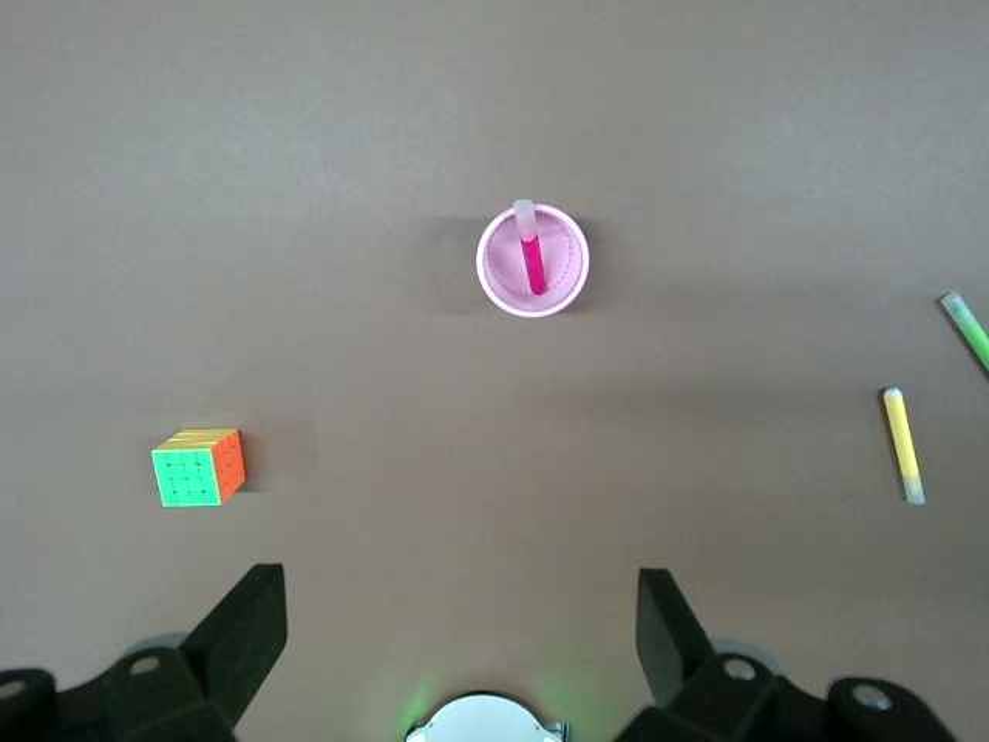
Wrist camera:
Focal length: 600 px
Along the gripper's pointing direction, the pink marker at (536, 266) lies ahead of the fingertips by 368 millimeters.
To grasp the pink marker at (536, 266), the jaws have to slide right.
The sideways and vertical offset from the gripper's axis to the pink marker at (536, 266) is 43 millimeters right and 127 millimeters up.
